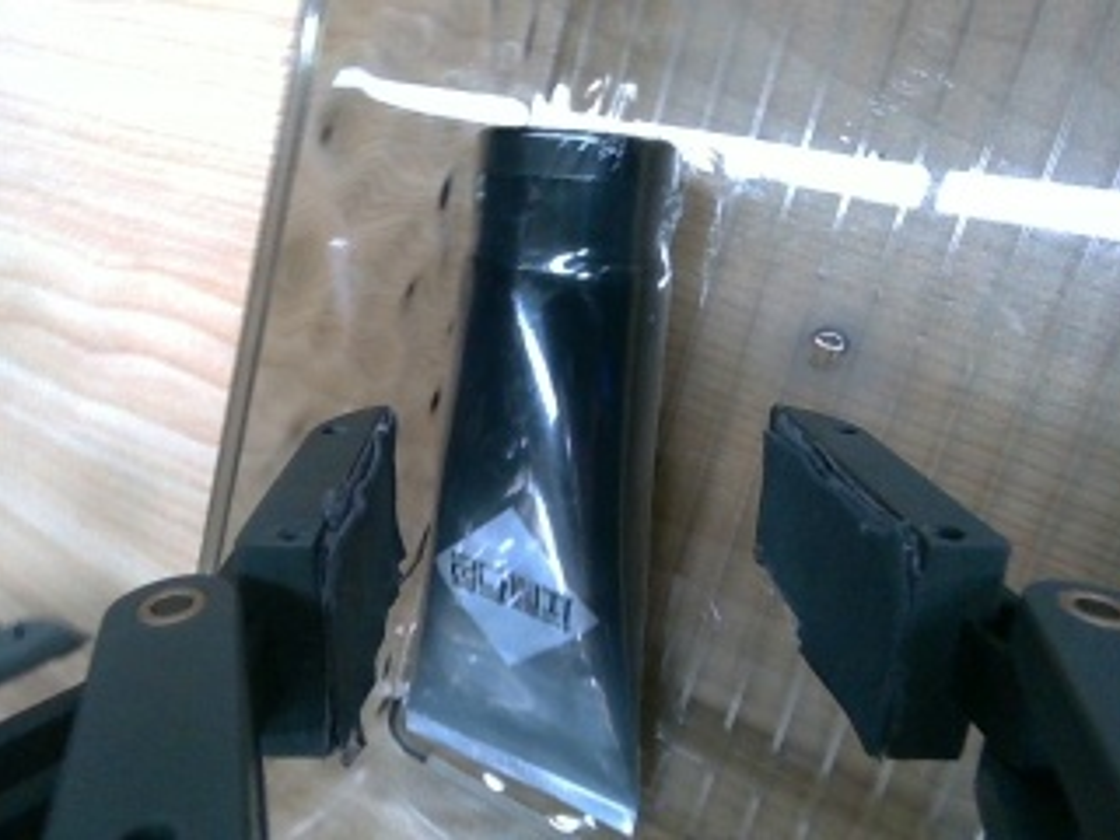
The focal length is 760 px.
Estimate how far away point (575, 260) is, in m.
0.137
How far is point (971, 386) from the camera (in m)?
0.141
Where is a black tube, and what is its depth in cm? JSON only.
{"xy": [554, 491], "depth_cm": 14.7}
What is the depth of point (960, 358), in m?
0.142
